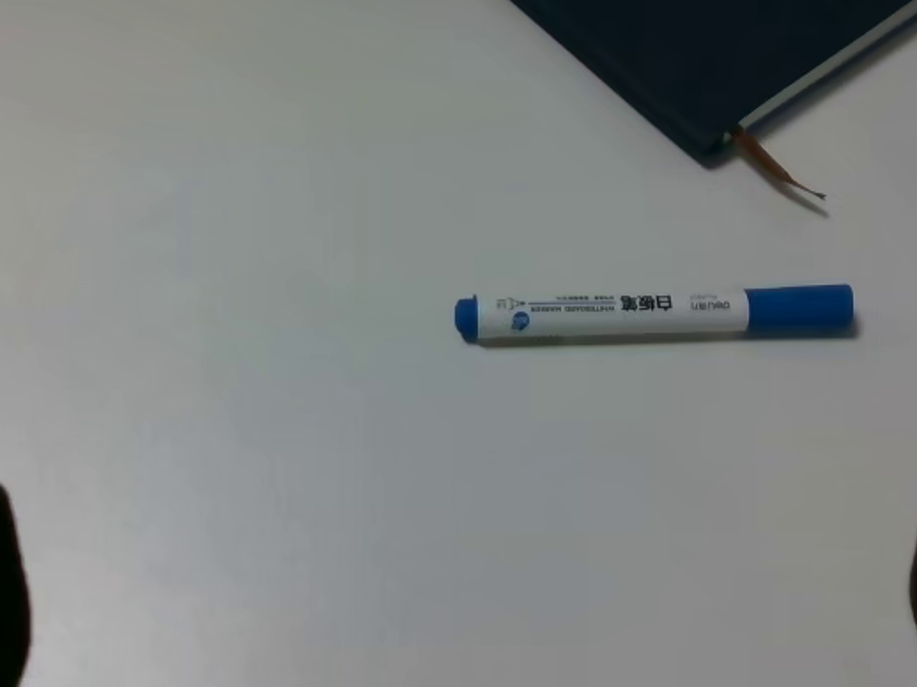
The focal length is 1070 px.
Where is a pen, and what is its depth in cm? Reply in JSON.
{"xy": [778, 312], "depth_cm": 38.5}
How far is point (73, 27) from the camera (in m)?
0.479
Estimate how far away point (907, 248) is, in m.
0.416
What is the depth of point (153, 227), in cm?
42.0
